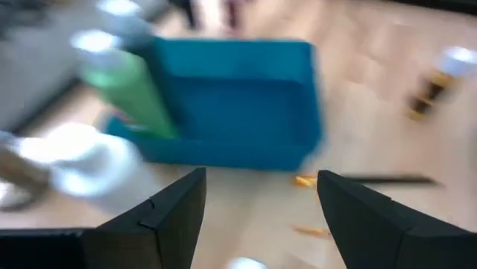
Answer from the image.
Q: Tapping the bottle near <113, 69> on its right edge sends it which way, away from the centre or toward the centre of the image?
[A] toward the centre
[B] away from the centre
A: [B] away from the centre
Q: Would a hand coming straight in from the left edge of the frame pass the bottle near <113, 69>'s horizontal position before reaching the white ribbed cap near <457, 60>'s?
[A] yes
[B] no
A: [A] yes
